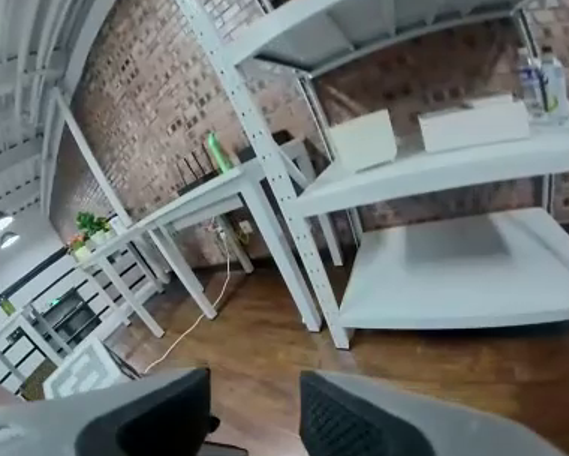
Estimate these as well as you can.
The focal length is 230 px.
What's the distance from my viewpoint to the spot at pixel x=208, y=110? In inches, please. No need to be exact. Answer in JSON.
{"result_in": 49}
is the camera less than 13 inches away from the spot at pixel x=436, y=351
Answer in JSON.
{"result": false}
Do you think the spot at pixel x=274, y=59 or the spot at pixel x=426, y=186 is closer to the camera? Answer in JSON.
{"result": "spot at pixel x=426, y=186"}
Estimate the camera's range to the spot at pixel x=95, y=126. In inches, please. No need to be exact. Answer in JSON.
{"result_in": 68}
How far would I have to move to get from the spot at pixel x=426, y=186 to the spot at pixel x=160, y=330 in a straight line? In inches, please. No need to be exact. Answer in JSON.
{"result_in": 66}
Depth estimate for the spot at pixel x=280, y=132, please. In inches, please. No need to be exact. Answer in JSON.
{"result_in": 43}
how far the spot at pixel x=280, y=132 from the spot at pixel x=436, y=351
In inches, please. No need to be exact. Answer in JSON.
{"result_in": 44}
